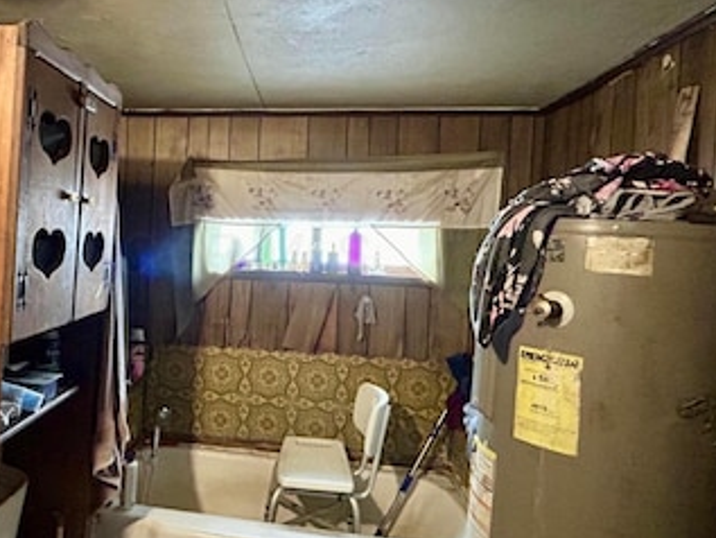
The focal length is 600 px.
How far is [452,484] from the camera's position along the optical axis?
9.35 ft

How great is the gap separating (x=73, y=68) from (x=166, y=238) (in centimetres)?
170

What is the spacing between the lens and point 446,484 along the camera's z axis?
286 cm

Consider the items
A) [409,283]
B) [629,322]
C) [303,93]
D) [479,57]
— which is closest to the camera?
[629,322]

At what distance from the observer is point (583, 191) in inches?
53.3

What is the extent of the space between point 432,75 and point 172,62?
0.95 meters

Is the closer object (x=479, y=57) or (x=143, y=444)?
(x=479, y=57)

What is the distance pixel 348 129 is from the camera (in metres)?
2.91

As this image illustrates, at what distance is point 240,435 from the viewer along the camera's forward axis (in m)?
3.03

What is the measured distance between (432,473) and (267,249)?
1294mm

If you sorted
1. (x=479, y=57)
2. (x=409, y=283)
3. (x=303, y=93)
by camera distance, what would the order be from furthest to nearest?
(x=409, y=283) → (x=303, y=93) → (x=479, y=57)

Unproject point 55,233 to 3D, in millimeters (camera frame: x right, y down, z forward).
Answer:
(-708, -82, 1290)

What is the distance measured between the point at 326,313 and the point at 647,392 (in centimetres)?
192

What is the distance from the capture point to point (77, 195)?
4.58 ft

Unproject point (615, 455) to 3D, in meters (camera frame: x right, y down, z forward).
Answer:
(0.45, 0.34, 1.25)

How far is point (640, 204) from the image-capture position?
4.26 ft

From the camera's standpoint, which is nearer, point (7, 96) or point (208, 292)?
point (7, 96)

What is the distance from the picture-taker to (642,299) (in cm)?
124

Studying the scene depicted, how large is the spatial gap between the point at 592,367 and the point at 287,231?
78.0 inches

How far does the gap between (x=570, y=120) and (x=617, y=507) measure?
5.85 ft

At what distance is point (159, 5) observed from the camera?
153 cm

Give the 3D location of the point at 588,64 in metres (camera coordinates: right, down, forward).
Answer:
(0.73, -0.68, 2.21)

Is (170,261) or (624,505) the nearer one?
(624,505)
